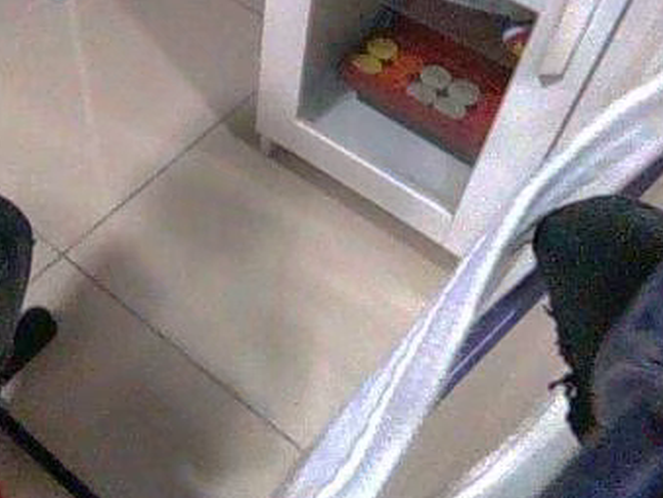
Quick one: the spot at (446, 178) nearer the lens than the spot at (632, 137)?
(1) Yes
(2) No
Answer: (2)
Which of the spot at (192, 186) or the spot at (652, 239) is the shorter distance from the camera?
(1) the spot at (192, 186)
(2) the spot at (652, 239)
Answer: (2)
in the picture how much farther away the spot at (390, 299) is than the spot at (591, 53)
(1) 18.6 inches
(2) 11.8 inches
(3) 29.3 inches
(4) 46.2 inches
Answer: (2)
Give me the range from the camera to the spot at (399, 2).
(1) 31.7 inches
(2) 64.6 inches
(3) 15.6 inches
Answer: (1)
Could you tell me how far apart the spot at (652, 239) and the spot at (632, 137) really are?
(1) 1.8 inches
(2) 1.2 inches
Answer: (1)
